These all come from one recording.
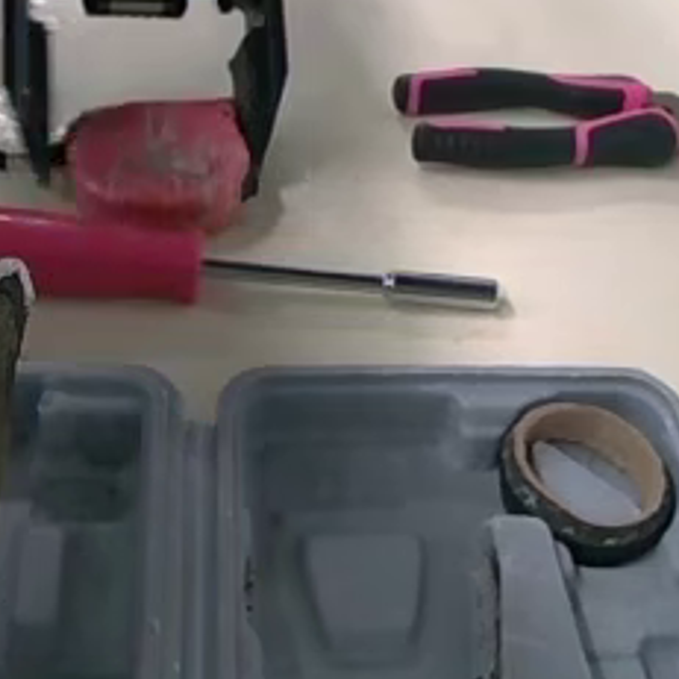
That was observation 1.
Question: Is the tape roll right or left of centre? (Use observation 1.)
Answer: right

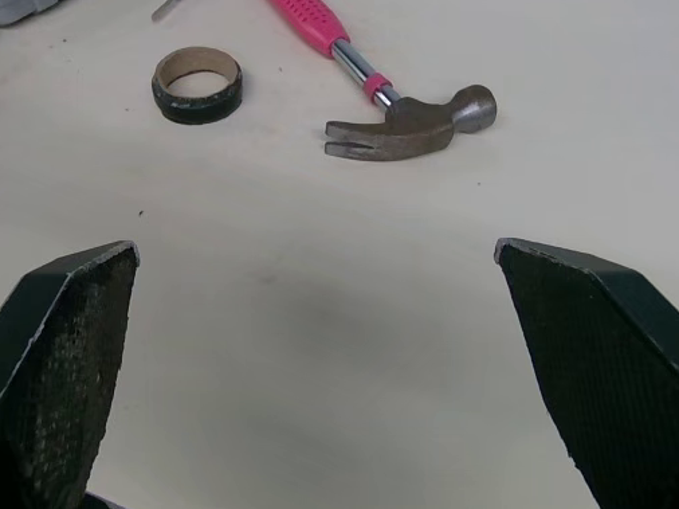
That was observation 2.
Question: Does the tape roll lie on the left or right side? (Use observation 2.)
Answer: left

